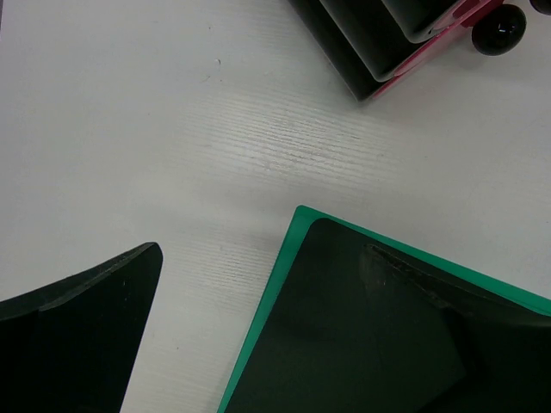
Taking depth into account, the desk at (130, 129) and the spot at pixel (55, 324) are 24.0 cm apart.
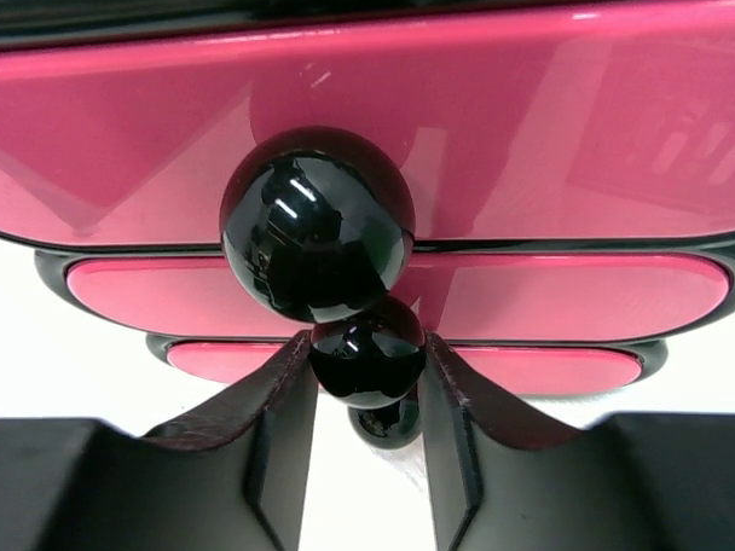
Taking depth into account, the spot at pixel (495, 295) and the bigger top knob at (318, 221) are 6.4 cm apart.
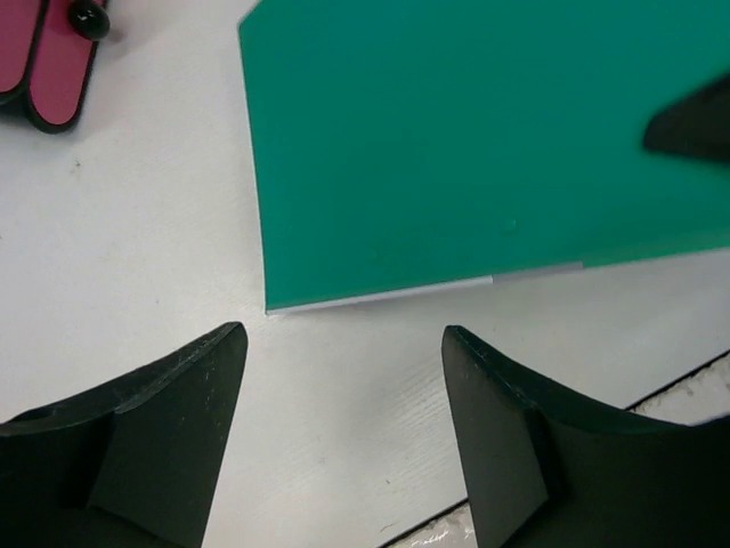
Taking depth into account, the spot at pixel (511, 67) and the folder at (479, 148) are 3.7 cm apart.
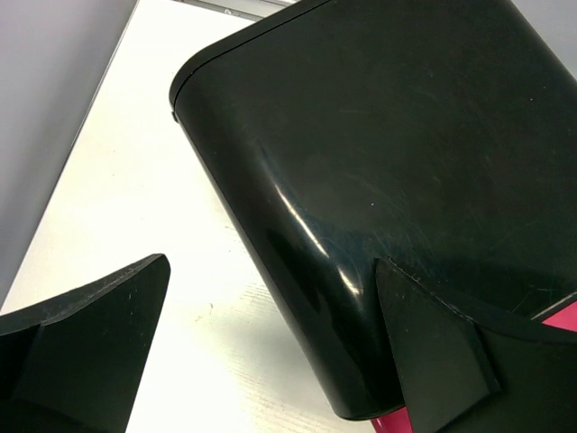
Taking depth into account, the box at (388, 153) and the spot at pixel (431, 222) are 3.6 cm apart.
